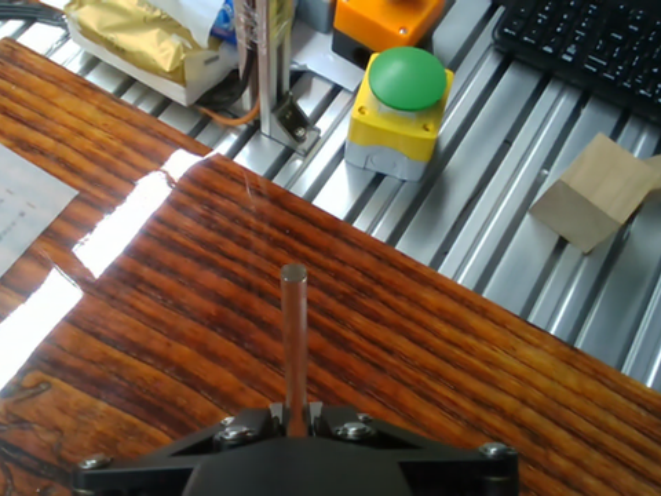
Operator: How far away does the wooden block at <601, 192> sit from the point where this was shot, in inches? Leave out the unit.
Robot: 18.8
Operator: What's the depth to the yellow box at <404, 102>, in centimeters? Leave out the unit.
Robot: 47.1
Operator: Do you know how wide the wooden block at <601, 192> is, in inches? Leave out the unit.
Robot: 2.3
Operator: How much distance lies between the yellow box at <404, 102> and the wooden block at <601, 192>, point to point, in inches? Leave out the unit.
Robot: 6.5
